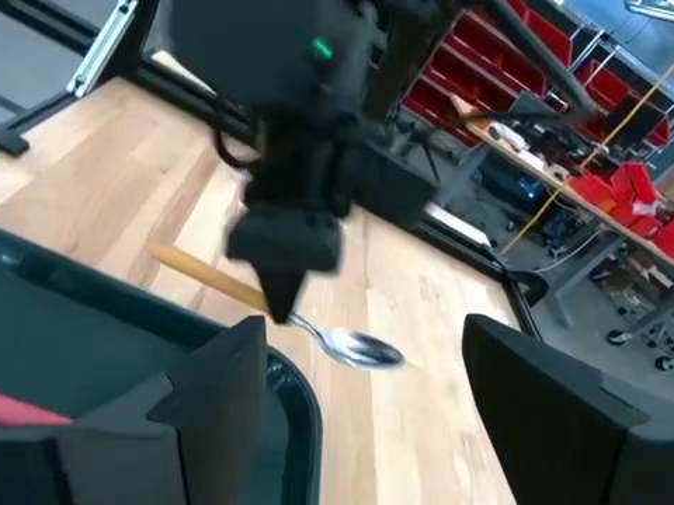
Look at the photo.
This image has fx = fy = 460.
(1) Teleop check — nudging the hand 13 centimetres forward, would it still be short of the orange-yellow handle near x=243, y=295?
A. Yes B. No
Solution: A. Yes
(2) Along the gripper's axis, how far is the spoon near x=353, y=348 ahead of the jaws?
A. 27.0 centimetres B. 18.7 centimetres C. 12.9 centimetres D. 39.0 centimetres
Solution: B. 18.7 centimetres
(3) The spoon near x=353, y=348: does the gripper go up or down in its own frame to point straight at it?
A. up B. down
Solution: B. down
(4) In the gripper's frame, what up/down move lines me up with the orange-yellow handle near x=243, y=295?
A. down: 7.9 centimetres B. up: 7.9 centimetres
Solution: A. down: 7.9 centimetres
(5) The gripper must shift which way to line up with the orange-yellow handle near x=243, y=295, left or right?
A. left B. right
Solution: A. left
